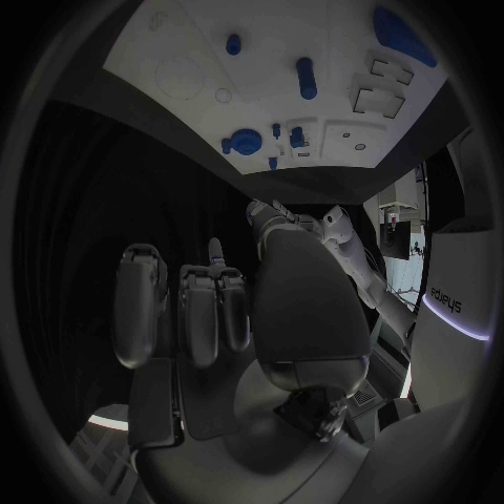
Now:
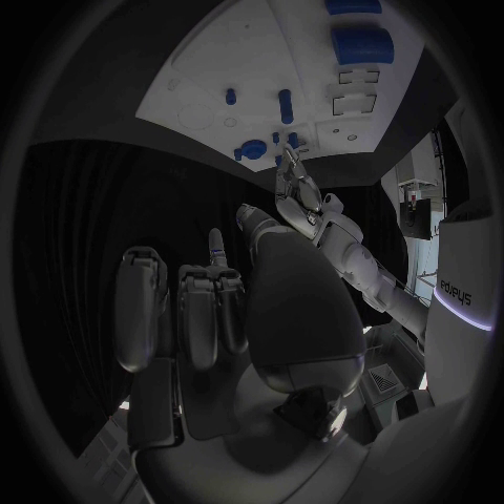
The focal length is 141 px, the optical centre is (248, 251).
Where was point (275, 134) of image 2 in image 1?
[276, 126]
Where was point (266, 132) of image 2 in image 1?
[265, 121]
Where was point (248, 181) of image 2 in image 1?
[232, 185]
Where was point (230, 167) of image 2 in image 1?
[213, 163]
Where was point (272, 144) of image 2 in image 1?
[270, 138]
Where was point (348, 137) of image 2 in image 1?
[356, 145]
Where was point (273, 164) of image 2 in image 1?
[265, 167]
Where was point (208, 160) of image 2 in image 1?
[188, 149]
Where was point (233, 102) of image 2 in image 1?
[236, 51]
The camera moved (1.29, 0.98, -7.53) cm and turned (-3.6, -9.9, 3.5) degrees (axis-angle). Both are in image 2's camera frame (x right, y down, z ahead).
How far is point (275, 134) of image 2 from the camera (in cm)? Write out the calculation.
Same point in image 1: (276, 126)
Lens distortion: too large to triangulate
Depth ≈ 25.7 cm
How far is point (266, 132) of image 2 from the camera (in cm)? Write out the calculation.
Same point in image 1: (265, 121)
Lens distortion: too large to triangulate
Depth ≈ 25.7 cm
